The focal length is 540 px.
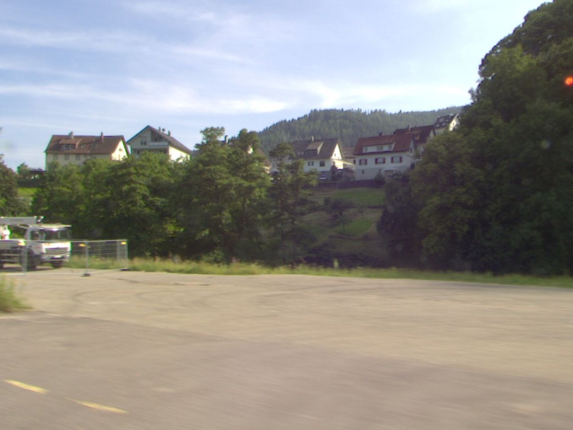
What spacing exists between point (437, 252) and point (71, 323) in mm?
70644

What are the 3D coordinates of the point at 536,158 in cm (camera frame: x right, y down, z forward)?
(2925, -638, 6037)

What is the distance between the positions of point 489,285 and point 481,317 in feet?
36.3

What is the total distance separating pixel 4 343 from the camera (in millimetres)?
8697

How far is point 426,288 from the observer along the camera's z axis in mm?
22965

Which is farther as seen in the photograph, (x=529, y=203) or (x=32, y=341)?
(x=529, y=203)

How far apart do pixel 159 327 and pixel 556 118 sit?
61.7 meters

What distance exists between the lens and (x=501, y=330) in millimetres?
11292

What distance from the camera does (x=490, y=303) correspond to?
1827 centimetres

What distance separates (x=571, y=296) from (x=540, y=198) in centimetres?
4502

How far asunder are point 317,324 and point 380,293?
1064cm

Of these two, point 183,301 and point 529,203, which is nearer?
point 183,301

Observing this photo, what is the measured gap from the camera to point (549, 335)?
10.7 m

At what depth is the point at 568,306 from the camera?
1702cm

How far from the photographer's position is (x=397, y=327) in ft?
37.8

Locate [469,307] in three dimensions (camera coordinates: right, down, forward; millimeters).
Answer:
(5932, 2876, 16884)

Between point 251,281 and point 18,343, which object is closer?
point 18,343

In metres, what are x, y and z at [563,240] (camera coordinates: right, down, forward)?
(31.23, 2.75, 57.78)

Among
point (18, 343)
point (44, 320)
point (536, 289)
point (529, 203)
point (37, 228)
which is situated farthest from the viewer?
point (529, 203)

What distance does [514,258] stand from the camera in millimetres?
68104

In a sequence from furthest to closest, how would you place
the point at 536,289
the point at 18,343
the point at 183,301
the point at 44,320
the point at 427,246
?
the point at 427,246 → the point at 536,289 → the point at 183,301 → the point at 44,320 → the point at 18,343

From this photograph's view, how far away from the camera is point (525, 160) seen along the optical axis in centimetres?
6117

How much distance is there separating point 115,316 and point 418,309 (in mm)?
8515
